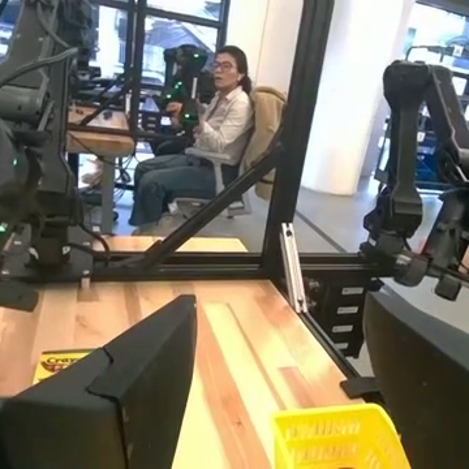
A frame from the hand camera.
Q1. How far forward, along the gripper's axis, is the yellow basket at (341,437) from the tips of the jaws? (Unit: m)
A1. 0.210 metres

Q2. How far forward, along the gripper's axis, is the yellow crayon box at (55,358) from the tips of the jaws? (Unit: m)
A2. 0.294 metres

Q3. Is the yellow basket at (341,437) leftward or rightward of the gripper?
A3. right

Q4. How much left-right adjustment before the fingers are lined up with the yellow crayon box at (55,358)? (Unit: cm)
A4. 22.5 centimetres left

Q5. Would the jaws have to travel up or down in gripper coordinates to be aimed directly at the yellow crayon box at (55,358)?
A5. down

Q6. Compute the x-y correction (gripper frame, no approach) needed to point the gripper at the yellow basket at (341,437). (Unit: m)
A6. 0.077 metres right and 0.253 metres down

